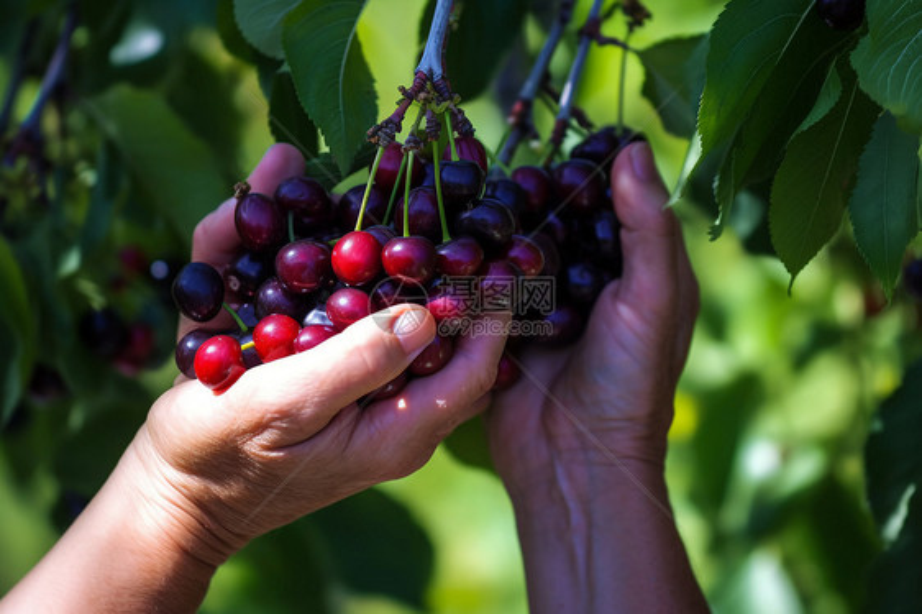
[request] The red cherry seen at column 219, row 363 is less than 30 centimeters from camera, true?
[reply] No
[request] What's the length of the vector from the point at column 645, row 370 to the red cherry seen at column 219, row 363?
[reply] 23.1 centimeters
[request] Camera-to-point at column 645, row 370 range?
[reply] 61.8 centimeters
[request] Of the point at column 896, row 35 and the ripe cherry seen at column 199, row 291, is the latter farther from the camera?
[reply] Yes
